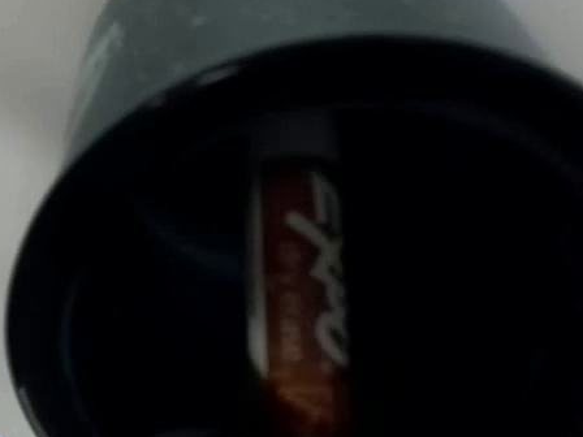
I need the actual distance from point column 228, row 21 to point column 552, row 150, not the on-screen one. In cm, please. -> 5 cm
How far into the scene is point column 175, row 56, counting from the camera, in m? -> 0.13 m
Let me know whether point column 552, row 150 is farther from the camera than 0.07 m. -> Yes
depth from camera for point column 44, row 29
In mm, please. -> 210 mm
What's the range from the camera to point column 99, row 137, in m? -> 0.12 m
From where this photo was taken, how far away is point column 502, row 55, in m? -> 0.13 m
